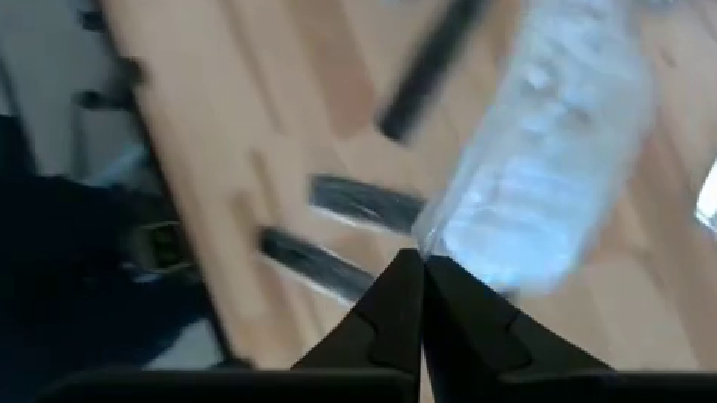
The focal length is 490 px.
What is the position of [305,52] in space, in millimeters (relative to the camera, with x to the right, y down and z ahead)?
(-43, -121, 395)

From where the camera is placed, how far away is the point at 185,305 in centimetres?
47.1

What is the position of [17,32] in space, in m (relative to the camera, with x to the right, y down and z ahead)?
(-1.256, -0.623, 1.816)

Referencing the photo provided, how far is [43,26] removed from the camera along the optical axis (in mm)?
1742

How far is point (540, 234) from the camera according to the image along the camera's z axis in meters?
0.331

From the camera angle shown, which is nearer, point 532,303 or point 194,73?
point 532,303

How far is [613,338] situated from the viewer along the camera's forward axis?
32.0 centimetres

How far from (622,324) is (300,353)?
25.8 cm

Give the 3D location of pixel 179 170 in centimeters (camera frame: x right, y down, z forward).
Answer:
(-17.0, -3.0, 47.1)

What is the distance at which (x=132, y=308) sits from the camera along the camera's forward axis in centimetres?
44.2

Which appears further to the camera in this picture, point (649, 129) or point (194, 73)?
point (194, 73)

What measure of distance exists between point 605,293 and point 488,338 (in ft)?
0.963

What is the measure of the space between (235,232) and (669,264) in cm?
34.0

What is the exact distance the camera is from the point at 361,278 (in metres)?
0.398

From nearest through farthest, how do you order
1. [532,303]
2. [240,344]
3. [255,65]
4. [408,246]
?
1. [532,303]
2. [408,246]
3. [255,65]
4. [240,344]

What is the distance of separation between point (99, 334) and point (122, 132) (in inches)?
52.43

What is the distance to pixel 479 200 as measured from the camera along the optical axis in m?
0.344

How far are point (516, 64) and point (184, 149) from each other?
30.8 centimetres

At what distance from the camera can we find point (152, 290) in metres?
0.451

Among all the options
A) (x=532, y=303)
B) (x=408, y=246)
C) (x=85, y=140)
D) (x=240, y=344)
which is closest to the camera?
(x=532, y=303)

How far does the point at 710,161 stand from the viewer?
0.926 feet

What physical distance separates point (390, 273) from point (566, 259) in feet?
0.894

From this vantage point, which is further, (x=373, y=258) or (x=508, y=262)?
(x=373, y=258)
